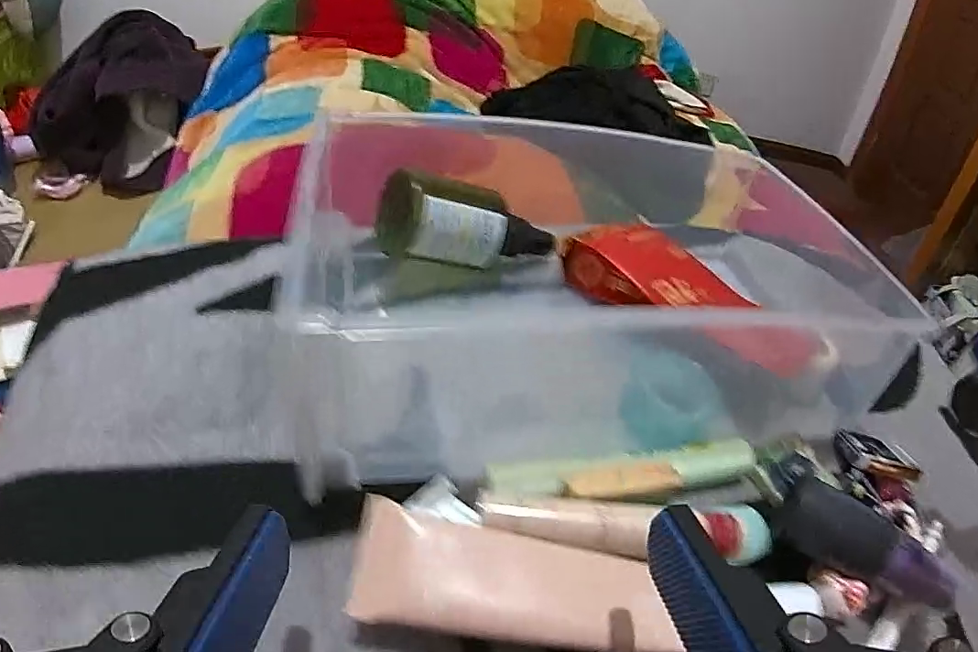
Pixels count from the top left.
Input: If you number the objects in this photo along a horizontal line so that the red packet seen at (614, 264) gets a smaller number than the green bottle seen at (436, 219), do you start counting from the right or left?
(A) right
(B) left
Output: (A) right
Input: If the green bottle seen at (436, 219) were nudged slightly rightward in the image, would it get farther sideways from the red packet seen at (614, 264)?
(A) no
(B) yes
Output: (A) no
